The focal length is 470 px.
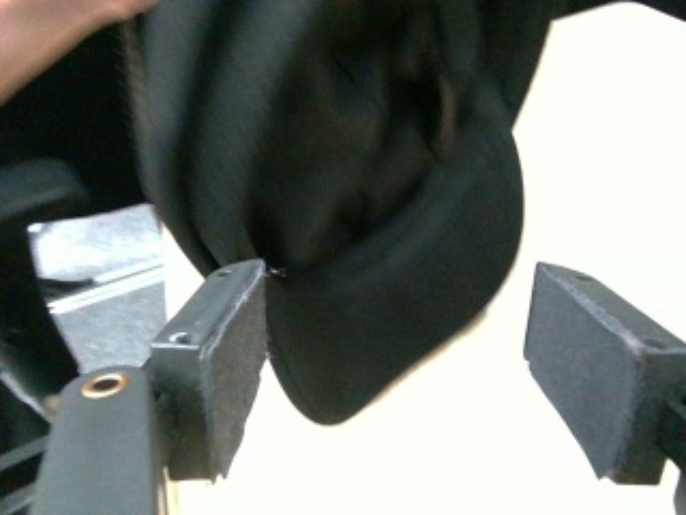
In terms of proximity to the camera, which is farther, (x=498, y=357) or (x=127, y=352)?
(x=127, y=352)

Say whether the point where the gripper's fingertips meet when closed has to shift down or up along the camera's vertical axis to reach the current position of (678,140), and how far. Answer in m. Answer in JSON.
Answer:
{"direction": "up", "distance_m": 0.102}

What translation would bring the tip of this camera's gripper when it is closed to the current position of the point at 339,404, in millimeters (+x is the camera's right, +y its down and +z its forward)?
(-12, 71, 133)

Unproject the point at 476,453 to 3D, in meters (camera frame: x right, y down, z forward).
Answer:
(0.071, 0.103, 0.243)

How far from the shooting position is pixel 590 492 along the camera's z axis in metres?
0.222

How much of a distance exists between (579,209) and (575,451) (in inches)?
7.22

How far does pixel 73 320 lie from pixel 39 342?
0.785 metres

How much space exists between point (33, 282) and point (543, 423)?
46.9 centimetres

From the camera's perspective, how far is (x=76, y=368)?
0.542m

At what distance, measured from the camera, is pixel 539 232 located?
336 mm

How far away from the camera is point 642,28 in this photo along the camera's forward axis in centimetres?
50.2

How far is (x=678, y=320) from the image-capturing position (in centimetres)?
27.2

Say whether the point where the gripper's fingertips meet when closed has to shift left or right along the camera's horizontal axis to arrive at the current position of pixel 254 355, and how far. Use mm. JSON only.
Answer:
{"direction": "left", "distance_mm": 28}

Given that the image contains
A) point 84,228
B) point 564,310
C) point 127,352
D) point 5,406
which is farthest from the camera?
point 84,228

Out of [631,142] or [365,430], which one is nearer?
[365,430]

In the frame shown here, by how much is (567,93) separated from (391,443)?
374mm

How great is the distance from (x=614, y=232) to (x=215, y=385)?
1.084 ft

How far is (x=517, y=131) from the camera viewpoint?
420 millimetres

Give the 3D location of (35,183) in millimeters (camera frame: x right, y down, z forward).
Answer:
(-281, -68, 429)

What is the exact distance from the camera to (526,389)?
26.2cm

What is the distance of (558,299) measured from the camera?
0.089 m

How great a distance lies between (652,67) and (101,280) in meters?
1.278

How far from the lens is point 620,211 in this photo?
336 mm

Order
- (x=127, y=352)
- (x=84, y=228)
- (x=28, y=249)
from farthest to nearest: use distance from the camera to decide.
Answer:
1. (x=84, y=228)
2. (x=127, y=352)
3. (x=28, y=249)

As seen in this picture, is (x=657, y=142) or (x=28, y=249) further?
(x=28, y=249)

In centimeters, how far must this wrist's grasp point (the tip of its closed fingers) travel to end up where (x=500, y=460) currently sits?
17.6

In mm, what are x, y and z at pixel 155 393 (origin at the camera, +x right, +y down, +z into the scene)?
(-28, 20, 70)
